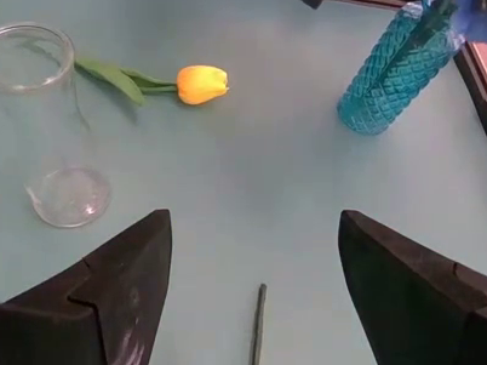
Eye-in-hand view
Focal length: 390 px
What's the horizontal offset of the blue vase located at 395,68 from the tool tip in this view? Right: 5.1 inches
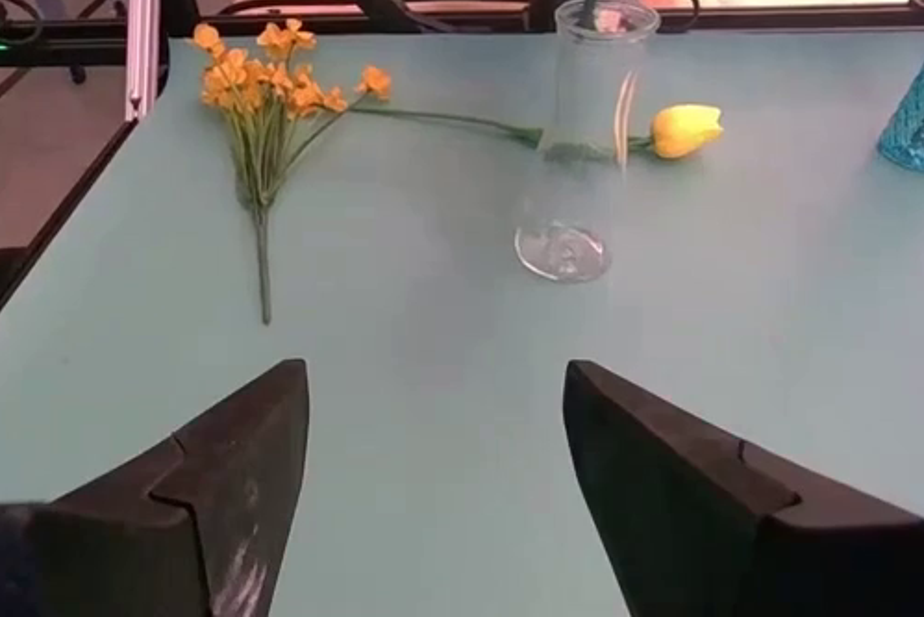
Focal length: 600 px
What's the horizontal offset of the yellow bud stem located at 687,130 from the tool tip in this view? Right: 7.7 inches
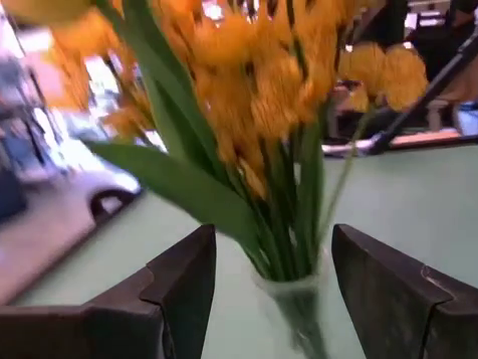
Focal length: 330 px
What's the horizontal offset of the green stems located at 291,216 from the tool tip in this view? Right: 0.4 inches
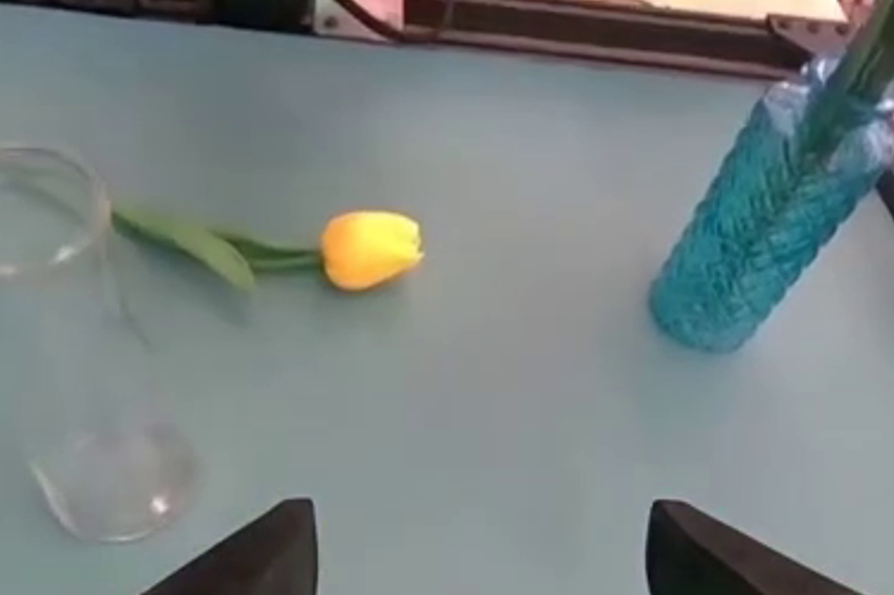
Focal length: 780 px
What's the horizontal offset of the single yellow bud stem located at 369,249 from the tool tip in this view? Left: 1.3 inches
